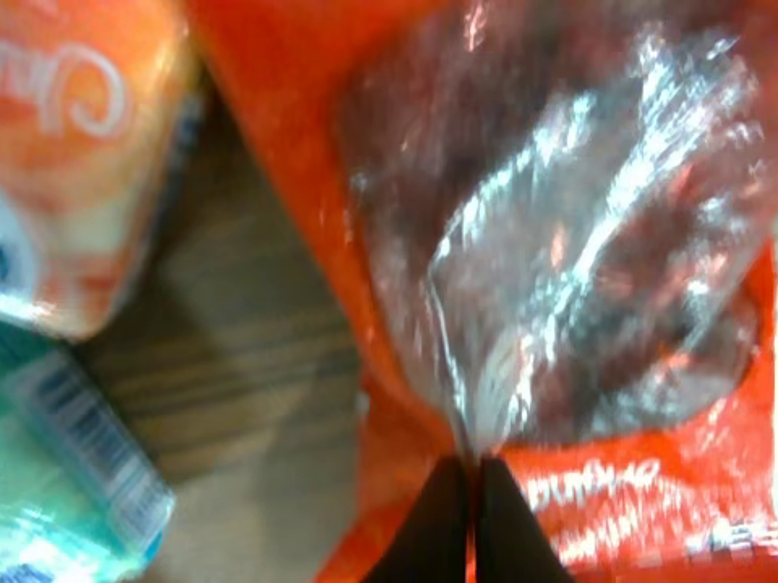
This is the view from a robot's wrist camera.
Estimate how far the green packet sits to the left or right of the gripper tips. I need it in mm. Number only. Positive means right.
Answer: -79
